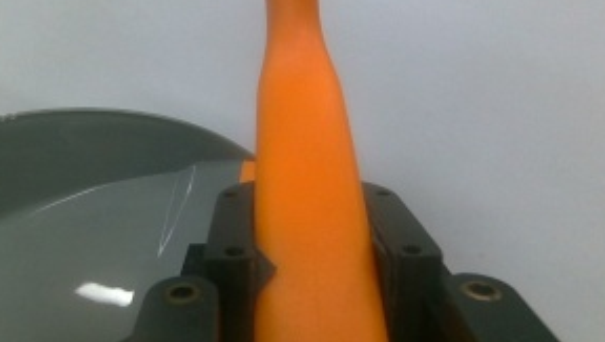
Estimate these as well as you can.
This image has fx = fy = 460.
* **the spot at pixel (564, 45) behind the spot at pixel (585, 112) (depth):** 4cm.
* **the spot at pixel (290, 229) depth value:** 9cm.
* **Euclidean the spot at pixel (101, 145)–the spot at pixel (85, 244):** 4cm.
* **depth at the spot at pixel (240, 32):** 26cm.
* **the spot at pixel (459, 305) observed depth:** 7cm.
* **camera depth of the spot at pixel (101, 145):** 18cm.
